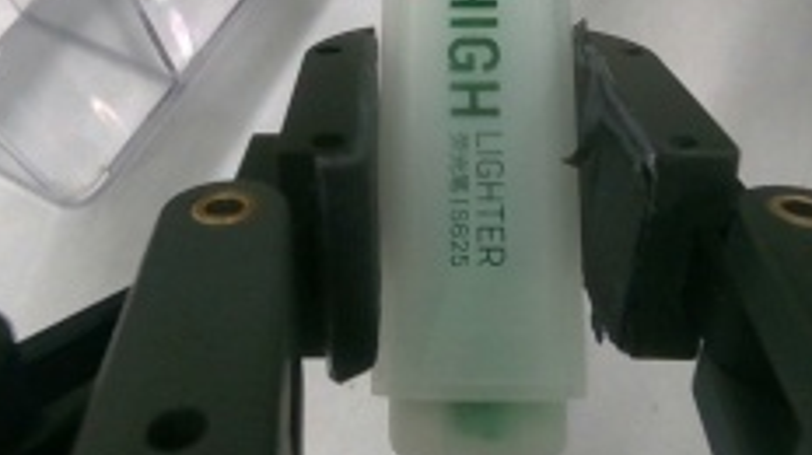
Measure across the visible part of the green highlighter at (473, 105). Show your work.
Physical size ≈ 2.1 cm
Edges: (383, 105), (572, 105)
Size in the image = 572 − 383 = 189 px
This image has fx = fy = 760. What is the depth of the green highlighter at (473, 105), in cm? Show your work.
Distance = focal length × physical size / size in the image = 760 × 2.1 / 189 = 8.4 cm
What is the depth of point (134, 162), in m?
0.20
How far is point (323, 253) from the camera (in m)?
0.08
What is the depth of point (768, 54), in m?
0.20
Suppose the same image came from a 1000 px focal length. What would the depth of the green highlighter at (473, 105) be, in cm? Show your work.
Distance = focal length × physical size / size in the image = 1000 × 2.1 / 189 = 11.1 cm
